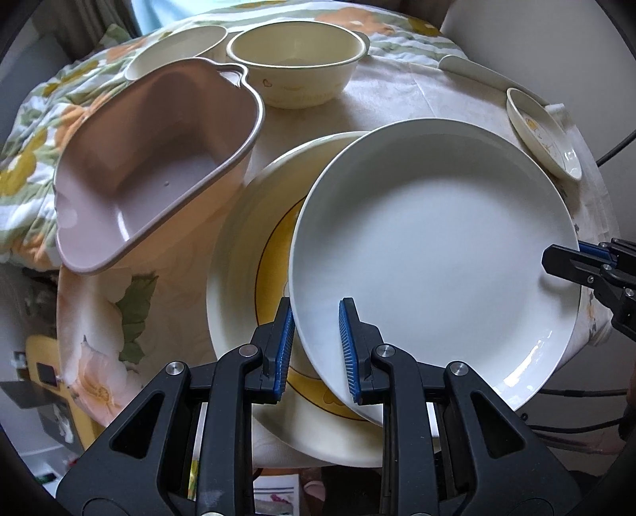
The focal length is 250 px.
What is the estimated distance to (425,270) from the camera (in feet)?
0.357

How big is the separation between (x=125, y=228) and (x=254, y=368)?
15.2cm

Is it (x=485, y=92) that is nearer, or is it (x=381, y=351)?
(x=381, y=351)

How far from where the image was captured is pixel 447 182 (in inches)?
4.51

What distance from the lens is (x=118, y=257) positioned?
0.273 feet

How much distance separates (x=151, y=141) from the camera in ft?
0.510

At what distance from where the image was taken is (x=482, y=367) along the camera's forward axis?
85mm

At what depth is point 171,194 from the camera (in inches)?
5.89

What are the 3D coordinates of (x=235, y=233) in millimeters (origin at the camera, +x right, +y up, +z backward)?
(-41, 6, -117)

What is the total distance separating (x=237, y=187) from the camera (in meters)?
0.139

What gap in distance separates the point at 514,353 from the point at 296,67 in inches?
8.05

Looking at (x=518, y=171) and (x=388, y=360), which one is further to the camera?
(x=518, y=171)

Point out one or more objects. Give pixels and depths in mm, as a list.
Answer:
- yellow plate (247,318): 112 mm
- white plate (437,246): 111 mm

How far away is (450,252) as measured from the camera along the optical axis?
4.32 inches

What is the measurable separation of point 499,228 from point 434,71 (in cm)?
23.6

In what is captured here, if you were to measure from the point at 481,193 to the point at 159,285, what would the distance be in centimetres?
19.4

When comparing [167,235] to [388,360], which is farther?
[167,235]

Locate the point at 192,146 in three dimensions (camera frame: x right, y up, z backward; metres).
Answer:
(-0.097, 0.077, -0.162)
